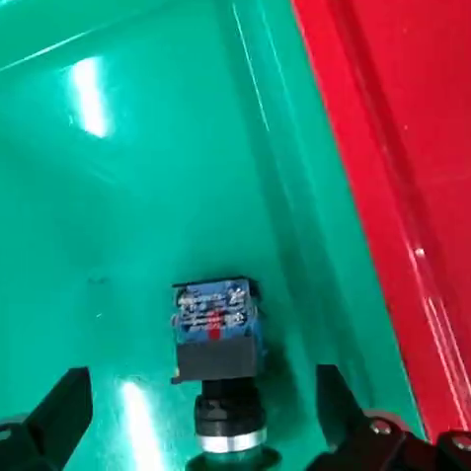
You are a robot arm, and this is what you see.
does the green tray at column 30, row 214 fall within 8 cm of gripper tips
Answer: nope
